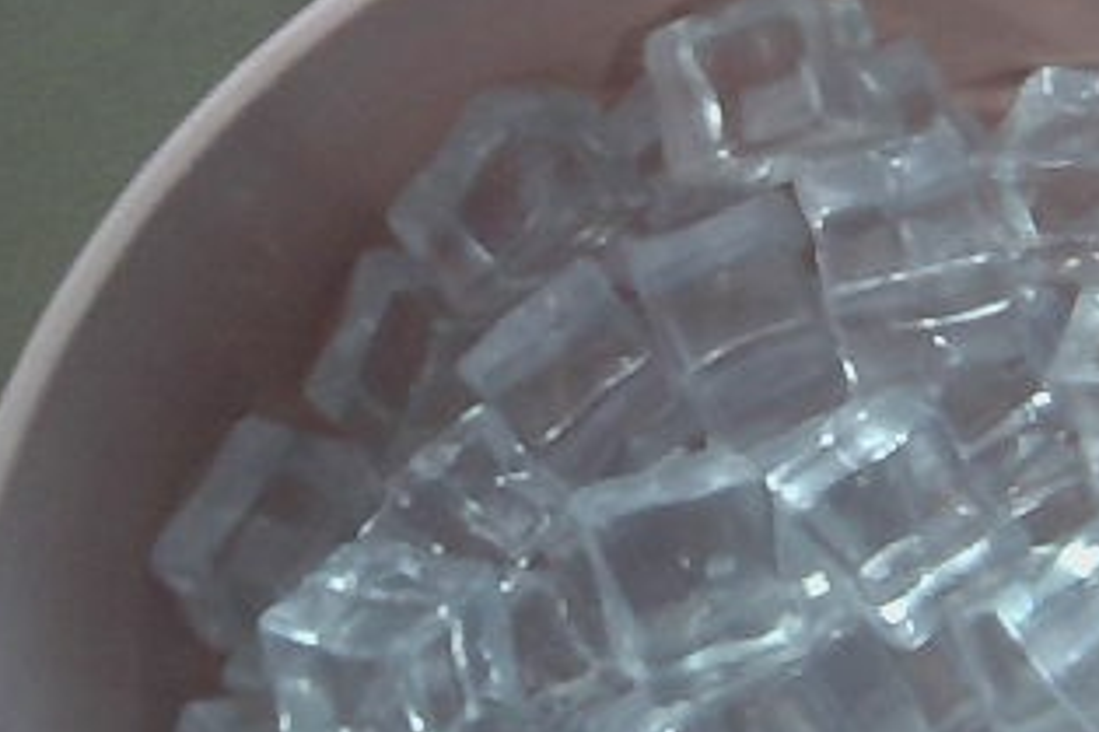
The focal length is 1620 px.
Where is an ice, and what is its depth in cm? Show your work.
Position in the image: (729, 285)
Edge pixels: (705, 218), (780, 429)
Apparent size = √((780 - 705)² + (429 - 218)²) = 224 px
True size ≈ 2.8 cm
Depth = focal length · true size / apparent size = 1620 · 2.8 / 224 = 20.2 cm
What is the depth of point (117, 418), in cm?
17.8
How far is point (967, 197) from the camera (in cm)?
20.7
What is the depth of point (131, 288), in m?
0.165
